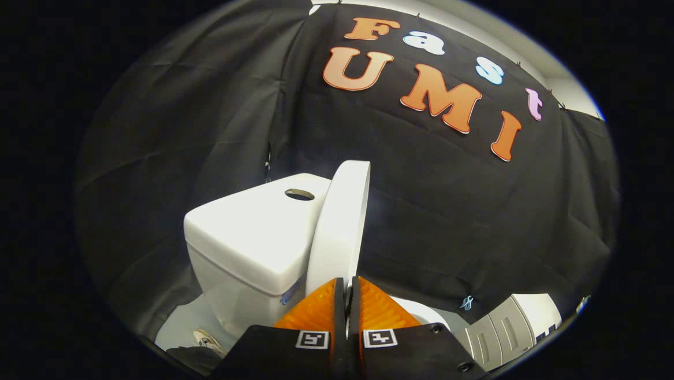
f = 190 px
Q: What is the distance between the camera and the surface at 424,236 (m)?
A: The depth is 0.936 m.
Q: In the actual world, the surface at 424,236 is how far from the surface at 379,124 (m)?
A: Approximately 0.728 m.
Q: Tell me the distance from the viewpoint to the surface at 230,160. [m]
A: Maybe 0.847 m.
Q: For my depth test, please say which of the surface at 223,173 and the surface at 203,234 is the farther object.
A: Probably the surface at 223,173.
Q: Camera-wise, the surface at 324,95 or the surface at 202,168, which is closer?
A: Closer: the surface at 202,168
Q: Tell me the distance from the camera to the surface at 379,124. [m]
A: Its depth is about 0.884 m.
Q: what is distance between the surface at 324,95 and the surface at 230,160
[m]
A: ~0.633 m
